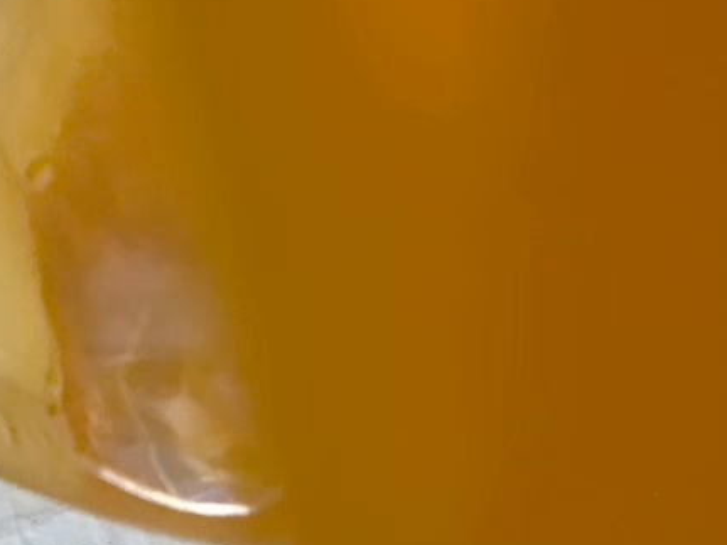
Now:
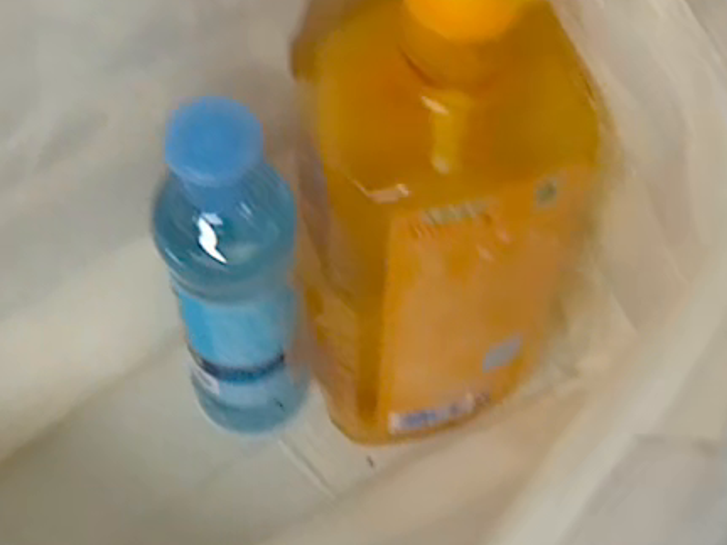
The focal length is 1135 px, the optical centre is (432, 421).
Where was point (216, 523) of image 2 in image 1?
out of view
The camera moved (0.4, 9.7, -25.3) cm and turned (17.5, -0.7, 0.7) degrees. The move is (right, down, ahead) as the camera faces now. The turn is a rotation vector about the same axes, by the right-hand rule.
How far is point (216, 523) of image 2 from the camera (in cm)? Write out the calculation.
In image 1: out of view, so can't triangulate
Estimated depth ≈ 48.4 cm
